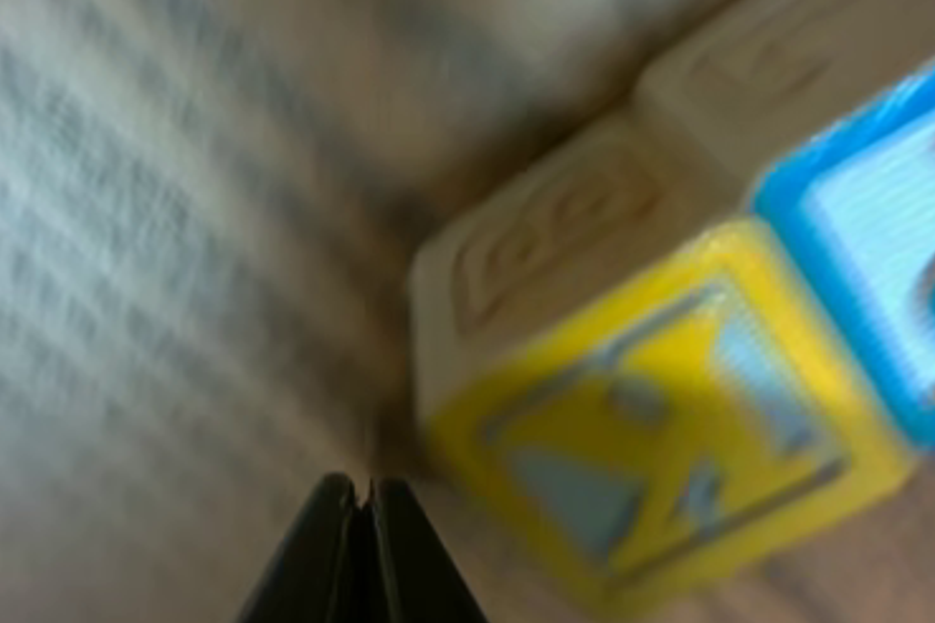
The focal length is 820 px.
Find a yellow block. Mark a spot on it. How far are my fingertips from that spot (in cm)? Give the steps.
Where the fingertips would meet: pixel (356, 520), depth ≈ 9.5 cm
Yellow block: pixel (672, 436), depth ≈ 6.6 cm
Forward = object depth − fingertip depth = 6.6 − 9.5 = -2.9 cm
Right of the fingertips ≈ 2.6 cm
Down from the fingertips ≈ -1.7 cm
Distance = √(forward² + right² + down²) = √((-2.9)² + 2.6² + (-1.7)²) = 4.2 cm
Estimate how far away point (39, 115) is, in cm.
8.9
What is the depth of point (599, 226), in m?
0.071
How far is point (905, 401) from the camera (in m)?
0.064
